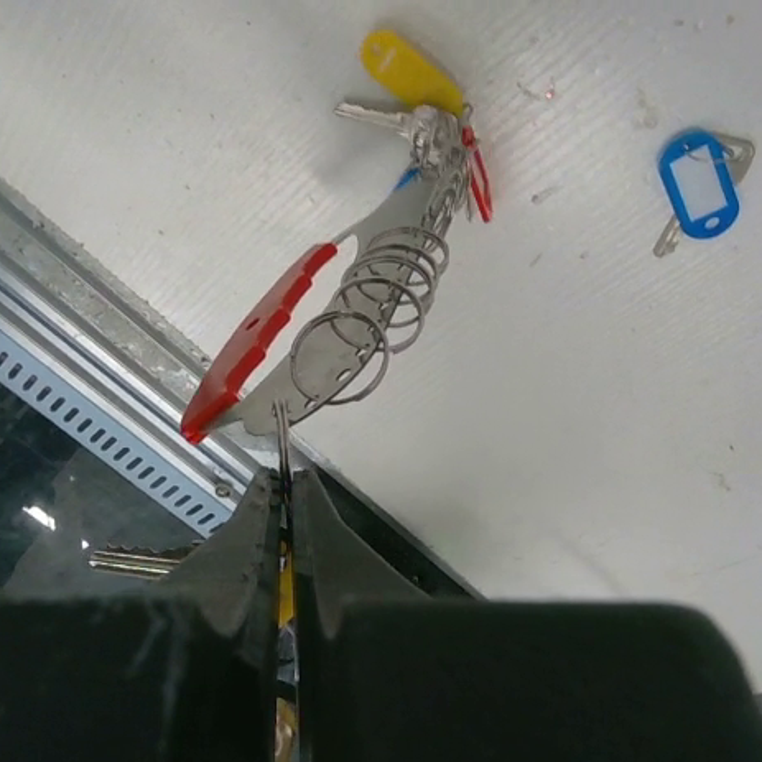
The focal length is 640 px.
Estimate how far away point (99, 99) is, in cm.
29.2
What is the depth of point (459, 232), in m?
0.30
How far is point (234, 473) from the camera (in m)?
0.42
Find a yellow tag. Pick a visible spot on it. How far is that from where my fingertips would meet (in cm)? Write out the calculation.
Where the fingertips would meet: pixel (287, 475), depth ≈ 14.9 cm
Yellow tag: pixel (395, 65), depth ≈ 25.7 cm
Forward = object depth − fingertip depth = 25.7 − 14.9 = 10.8 cm
Right of the fingertips ≈ 4.3 cm
Down from the fingertips ≈ -15.3 cm
Total distance = √(forward² + right² + down²) = √(10.8² + 4.3² + (-15.3)²) = 19.2 cm
